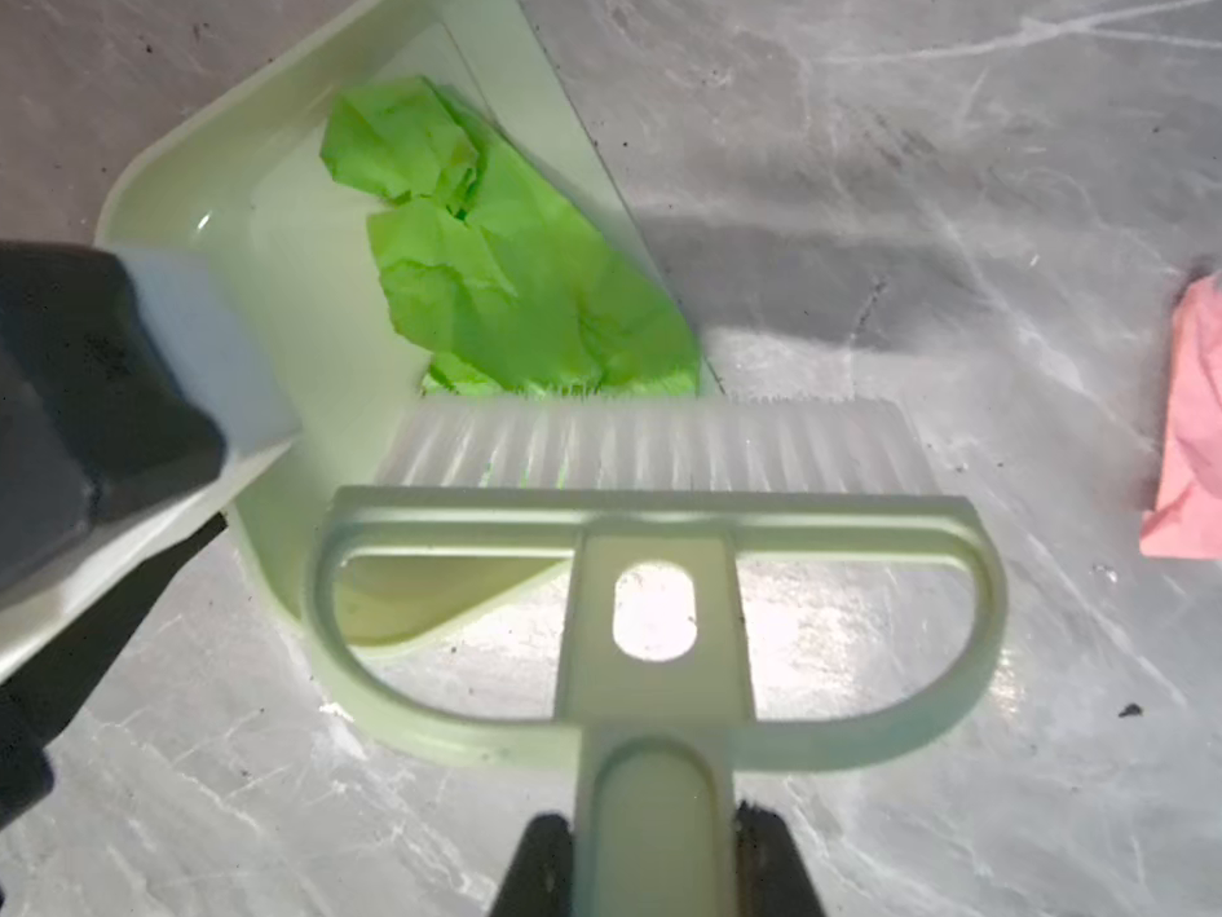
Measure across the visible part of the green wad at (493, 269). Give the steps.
Real size: about 4.5 cm
Opposite edges: (420, 344), (564, 197)
Size in pixels = sqrt((564 - 420)^2 + (344 - 197)^2) = 206 px
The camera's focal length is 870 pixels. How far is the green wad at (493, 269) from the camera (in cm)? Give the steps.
Distance = focal length * real size / size in pixels = 870 * 4.5 / 206 = 19.0 cm
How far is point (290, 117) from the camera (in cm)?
21.0
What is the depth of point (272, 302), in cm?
22.2
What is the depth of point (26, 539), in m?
0.084
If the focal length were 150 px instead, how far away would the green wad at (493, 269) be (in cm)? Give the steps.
Distance = focal length * real size / size in pixels = 150 * 4.5 / 206 = 3.3 cm
